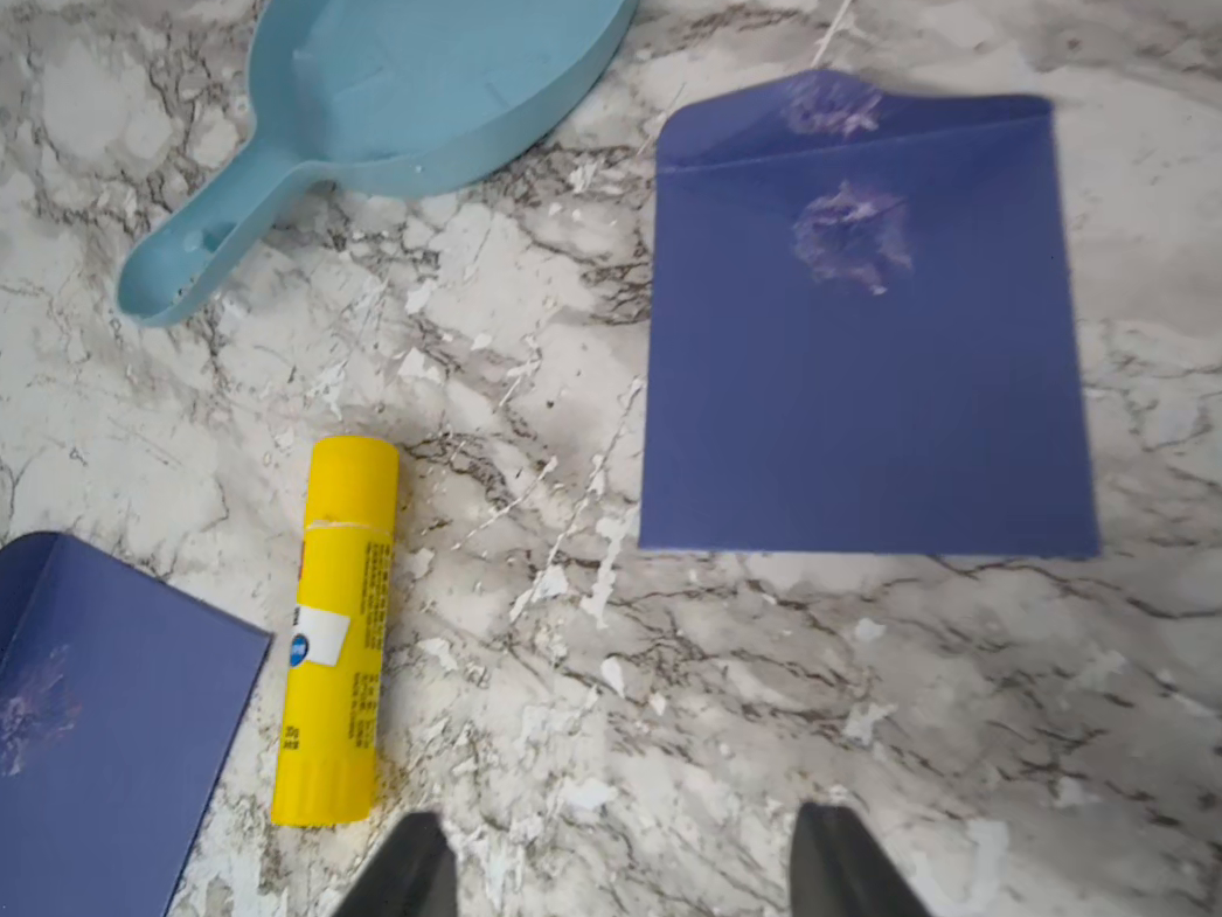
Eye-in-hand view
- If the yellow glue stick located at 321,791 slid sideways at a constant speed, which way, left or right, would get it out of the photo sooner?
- Left.
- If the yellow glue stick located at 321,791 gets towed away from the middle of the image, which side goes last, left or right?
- Right.
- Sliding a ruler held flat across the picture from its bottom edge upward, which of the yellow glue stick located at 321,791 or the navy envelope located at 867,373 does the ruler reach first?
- The yellow glue stick.
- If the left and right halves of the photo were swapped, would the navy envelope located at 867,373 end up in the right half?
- No.
